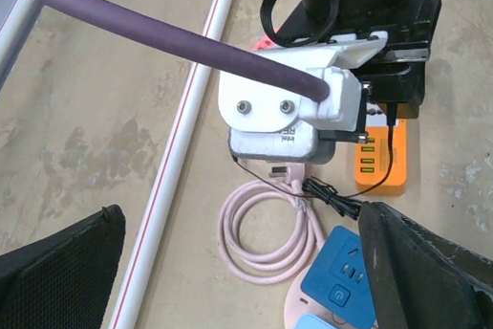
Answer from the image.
Input: Would lifting the orange power strip at column 372, row 158 straight up in the picture leave it on the right side of the image?
Output: yes
Input: If the orange power strip at column 372, row 158 is the target, which direction of camera turn would worsen the aim, left or right?
Output: left
